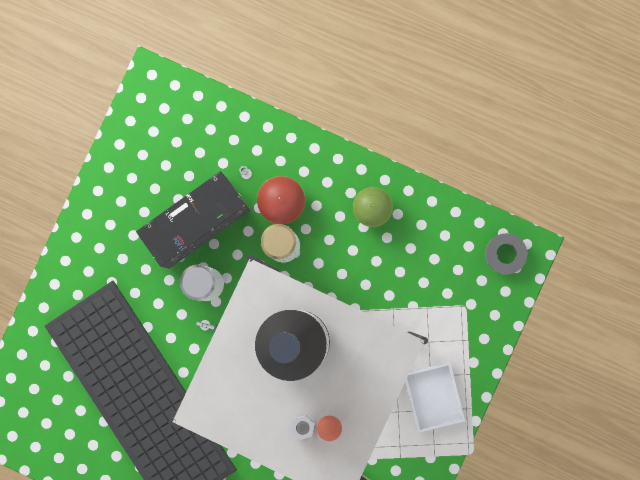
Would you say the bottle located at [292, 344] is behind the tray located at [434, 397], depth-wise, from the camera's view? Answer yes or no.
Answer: no
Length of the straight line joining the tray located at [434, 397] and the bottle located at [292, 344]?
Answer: 0.84 meters
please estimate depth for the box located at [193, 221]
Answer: 2.09 meters
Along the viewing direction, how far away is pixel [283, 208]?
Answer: 2.12 meters
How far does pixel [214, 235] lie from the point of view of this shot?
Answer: 2.17 meters
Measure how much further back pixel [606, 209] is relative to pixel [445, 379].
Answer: 0.75 meters
